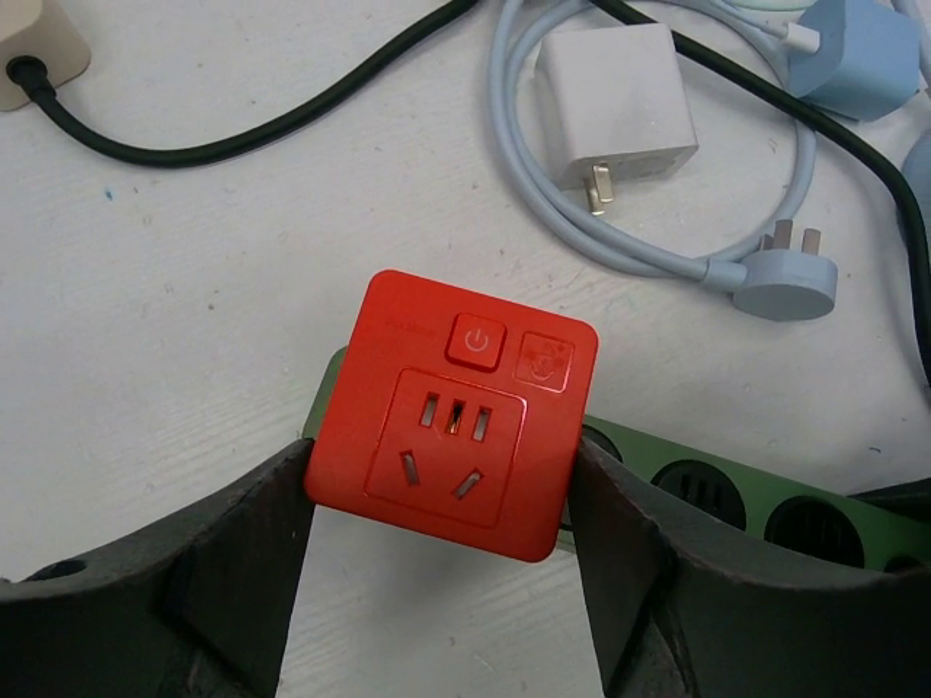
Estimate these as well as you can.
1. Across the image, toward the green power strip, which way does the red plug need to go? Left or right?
Right.
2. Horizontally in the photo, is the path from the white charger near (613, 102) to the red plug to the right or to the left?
Left.
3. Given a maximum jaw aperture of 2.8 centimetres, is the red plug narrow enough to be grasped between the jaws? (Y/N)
N.
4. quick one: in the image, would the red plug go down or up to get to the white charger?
Up.
